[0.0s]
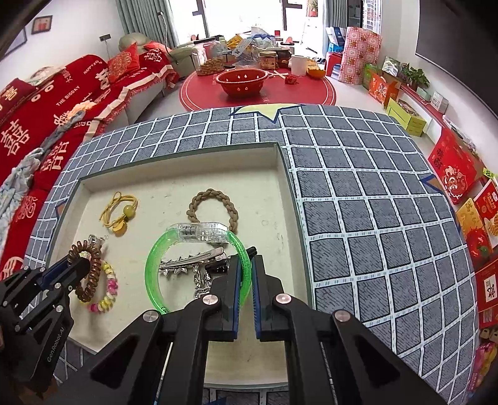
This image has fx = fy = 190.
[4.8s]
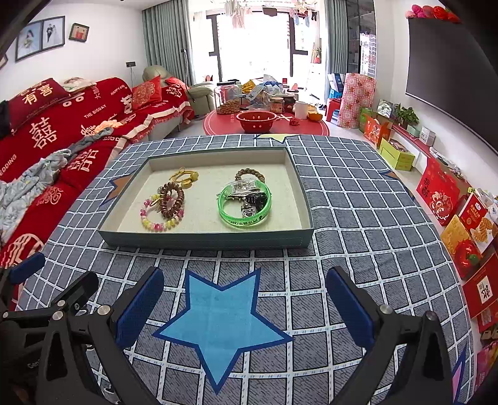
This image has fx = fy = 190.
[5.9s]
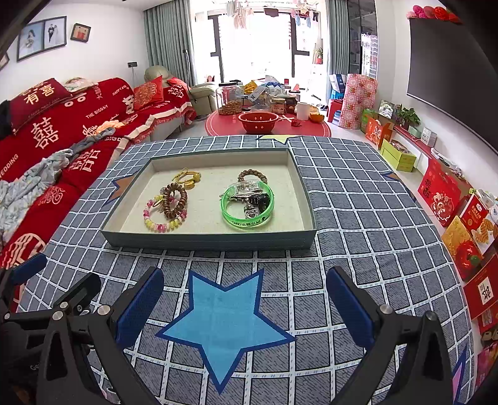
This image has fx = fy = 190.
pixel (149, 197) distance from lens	12.5 inches.
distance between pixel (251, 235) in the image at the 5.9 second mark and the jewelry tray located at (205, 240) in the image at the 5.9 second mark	2.1 inches.
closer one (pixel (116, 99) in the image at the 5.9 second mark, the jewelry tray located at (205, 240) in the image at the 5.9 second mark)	The jewelry tray located at (205, 240) in the image at the 5.9 second mark.
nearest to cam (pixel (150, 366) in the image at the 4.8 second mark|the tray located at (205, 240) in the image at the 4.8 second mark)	Pixel (150, 366) in the image at the 4.8 second mark.
